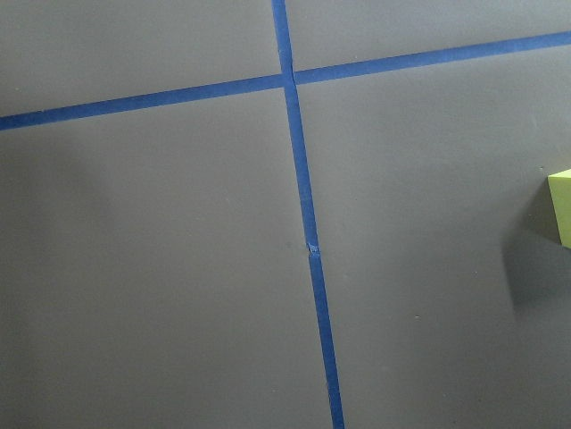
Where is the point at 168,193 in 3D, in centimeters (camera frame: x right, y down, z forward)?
(-9.1, -1.8, 32.2)

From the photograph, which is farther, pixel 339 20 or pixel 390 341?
pixel 390 341

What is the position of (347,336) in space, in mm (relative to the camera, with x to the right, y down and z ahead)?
(51, 98, 341)

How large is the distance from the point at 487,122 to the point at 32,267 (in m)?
0.374

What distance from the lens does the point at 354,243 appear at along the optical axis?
13.05 inches

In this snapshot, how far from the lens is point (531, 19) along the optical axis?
31.2 centimetres

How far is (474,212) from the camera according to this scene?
33.1 cm

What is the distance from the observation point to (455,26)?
31.2cm

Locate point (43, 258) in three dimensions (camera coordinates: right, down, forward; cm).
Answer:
(-19.1, 3.3, 32.6)

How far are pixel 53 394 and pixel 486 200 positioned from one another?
1.264ft

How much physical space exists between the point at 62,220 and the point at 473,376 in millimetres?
357

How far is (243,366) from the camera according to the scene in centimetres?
34.2

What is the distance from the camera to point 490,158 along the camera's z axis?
0.325 meters

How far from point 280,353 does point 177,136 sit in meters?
0.192

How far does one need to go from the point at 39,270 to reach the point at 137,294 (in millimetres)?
79

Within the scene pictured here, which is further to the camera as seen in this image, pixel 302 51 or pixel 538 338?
pixel 538 338

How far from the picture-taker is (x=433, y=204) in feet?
1.079

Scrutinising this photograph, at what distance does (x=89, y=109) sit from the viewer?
1.026 ft

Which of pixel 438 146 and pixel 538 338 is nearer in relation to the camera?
pixel 438 146

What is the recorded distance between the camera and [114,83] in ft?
1.020

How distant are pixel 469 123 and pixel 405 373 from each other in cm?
20.8
